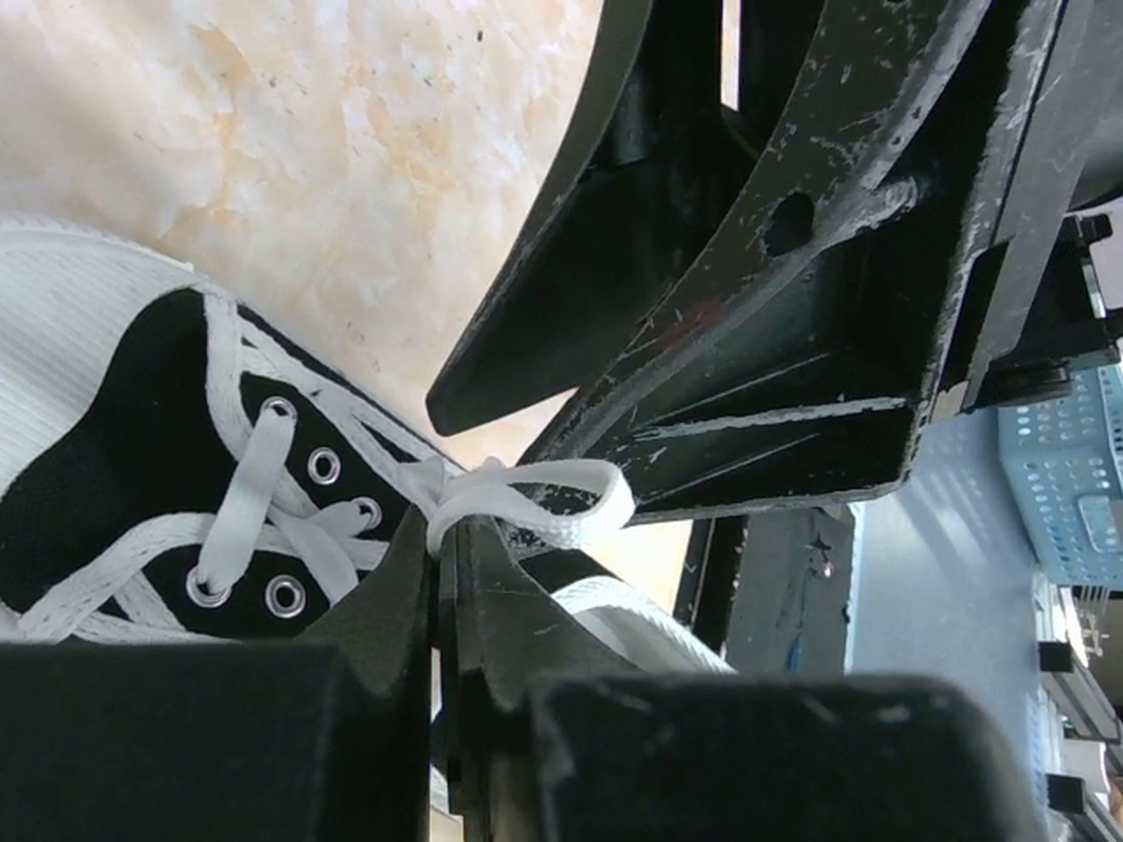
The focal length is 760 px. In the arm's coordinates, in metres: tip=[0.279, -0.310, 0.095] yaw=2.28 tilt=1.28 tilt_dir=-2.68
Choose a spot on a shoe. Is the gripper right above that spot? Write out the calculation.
Shoe: pixel (42, 442)
Going straight down, the gripper lands at: (450, 519)
Error right in the picture: about -0.067 m
Error up in the picture: about 0.010 m
Picture right, in the arm's axes = (cos(yaw), sin(yaw)) = (cos(2.28), sin(2.28)) = (-0.651, 0.759)
Picture up, in the arm's axes = (-sin(yaw), cos(yaw)) = (-0.759, -0.651)
Move = error right * picture right + error up * picture up = -0.067 * (-0.651, 0.759) + 0.010 * (-0.759, -0.651) = (0.036, -0.057) m
New position = tip + move = (0.279, -0.310) + (0.036, -0.057) = (0.315, -0.367) m
Distance to move = sqrt(0.036^2 + (-0.057)^2) = 0.067 m
Lined up (within 0.02 m)? 0.067 >= 0.02, so no
